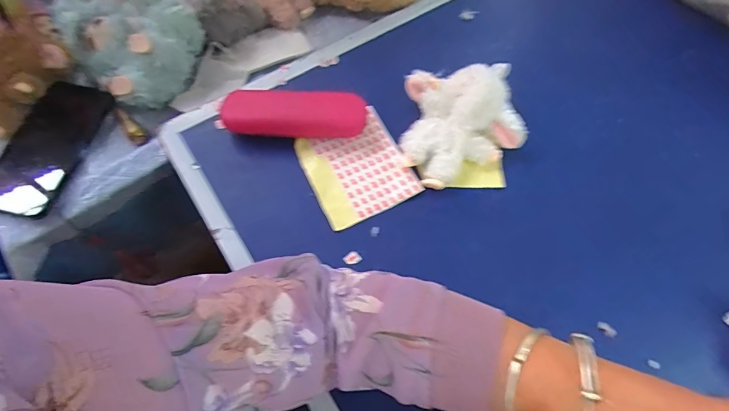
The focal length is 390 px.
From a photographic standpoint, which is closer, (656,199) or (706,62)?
(656,199)

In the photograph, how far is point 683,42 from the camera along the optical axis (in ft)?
1.727

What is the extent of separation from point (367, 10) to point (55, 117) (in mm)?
415

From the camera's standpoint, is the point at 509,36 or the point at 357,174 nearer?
the point at 357,174

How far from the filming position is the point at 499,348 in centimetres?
23.5

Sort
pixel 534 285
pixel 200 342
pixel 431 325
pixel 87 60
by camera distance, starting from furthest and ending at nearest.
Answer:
pixel 87 60 → pixel 534 285 → pixel 431 325 → pixel 200 342

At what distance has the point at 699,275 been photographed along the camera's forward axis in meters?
0.383

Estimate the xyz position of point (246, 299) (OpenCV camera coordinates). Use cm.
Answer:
(-7.5, 6.0, 25.1)

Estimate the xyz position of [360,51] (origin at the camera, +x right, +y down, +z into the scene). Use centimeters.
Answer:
(-0.6, -19.1, 48.5)

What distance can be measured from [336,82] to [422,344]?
0.334 m

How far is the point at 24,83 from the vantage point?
1.283ft

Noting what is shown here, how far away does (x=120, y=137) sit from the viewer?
1.442ft

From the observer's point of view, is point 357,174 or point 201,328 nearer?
point 201,328

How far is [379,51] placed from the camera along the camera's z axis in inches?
19.11

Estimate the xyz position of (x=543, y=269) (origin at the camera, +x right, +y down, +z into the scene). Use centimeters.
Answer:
(17.7, 6.3, 38.6)

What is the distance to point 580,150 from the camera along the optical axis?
423mm

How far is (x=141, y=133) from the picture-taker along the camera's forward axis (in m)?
0.438

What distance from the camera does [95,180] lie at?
421 millimetres

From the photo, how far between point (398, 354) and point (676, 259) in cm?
32.4

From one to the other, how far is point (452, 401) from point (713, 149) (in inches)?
16.62

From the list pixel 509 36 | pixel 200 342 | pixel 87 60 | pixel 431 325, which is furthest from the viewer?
pixel 509 36

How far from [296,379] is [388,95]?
1.114ft

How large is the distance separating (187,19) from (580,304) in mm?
507
